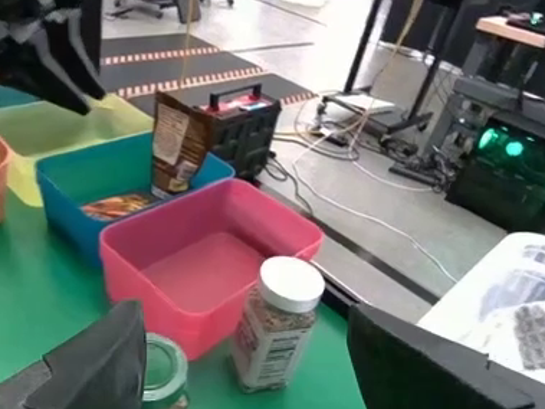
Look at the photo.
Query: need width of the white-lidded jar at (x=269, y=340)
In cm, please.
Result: From the image, the width of the white-lidded jar at (x=269, y=340) is estimated at 5.0 cm.
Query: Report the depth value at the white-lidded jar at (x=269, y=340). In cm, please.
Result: From the viewpoint of this photo, the white-lidded jar at (x=269, y=340) is 33.3 cm away.
